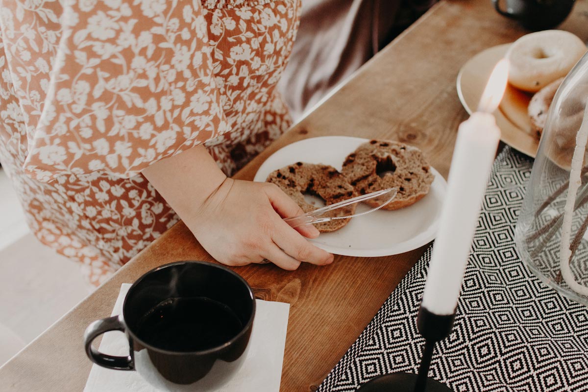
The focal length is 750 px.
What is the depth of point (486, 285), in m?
0.746
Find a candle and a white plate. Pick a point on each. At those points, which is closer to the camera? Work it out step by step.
Candle: pixel (464, 197), depth ≈ 46.5 cm
White plate: pixel (371, 224), depth ≈ 81.6 cm
Comparison: 46.5 < 81.6
Answer: candle
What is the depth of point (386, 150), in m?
0.881
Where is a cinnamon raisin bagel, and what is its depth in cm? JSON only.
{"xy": [389, 171], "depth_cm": 88.4}
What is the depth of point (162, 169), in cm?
75.8
